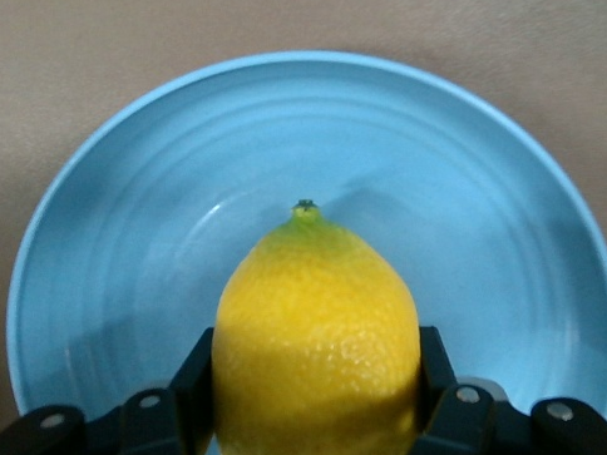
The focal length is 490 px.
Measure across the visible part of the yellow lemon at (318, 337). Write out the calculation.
True size ≈ 5.3 cm
Edge pixels: (213, 337), (419, 337)
Size in pixels = 419 − 213 = 206 px
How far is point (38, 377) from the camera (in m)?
0.157
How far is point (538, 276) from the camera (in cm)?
16.0
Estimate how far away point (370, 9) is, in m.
0.160
